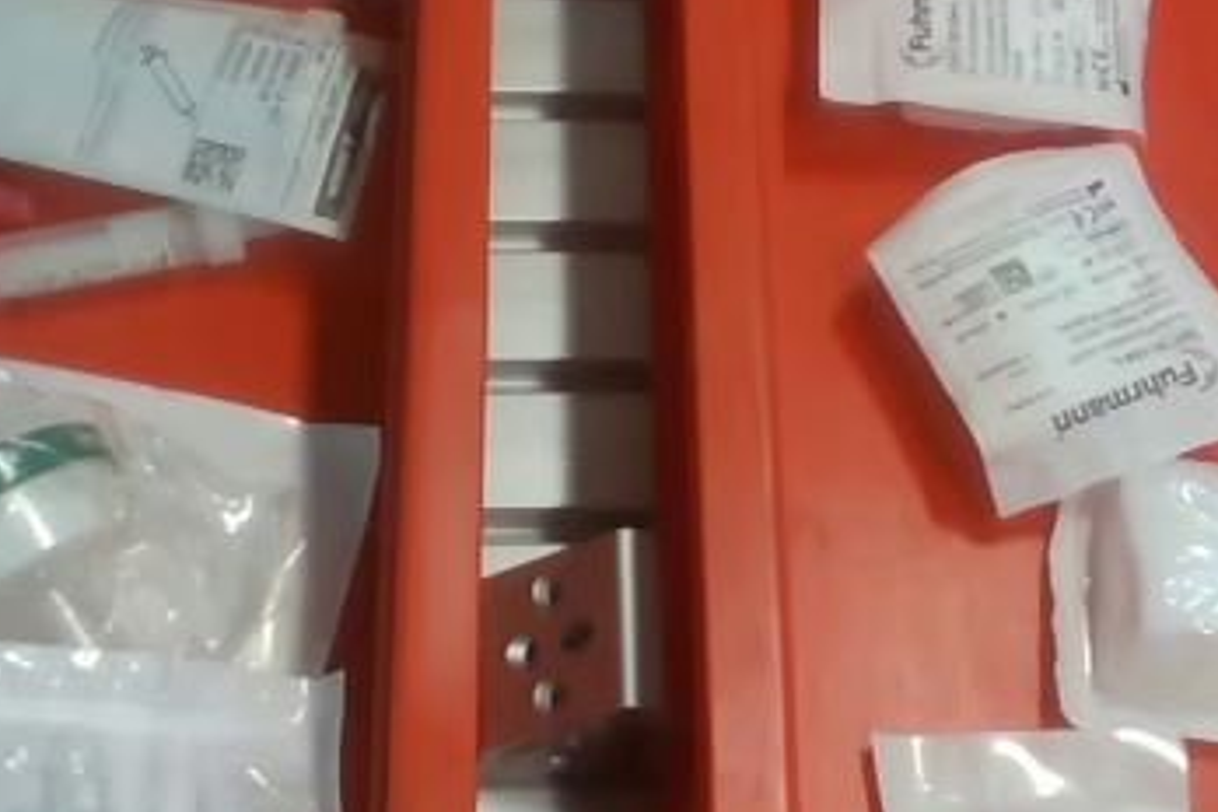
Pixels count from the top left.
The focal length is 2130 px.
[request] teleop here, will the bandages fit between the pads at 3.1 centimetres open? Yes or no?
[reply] No.
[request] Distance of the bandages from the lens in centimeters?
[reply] 49.6
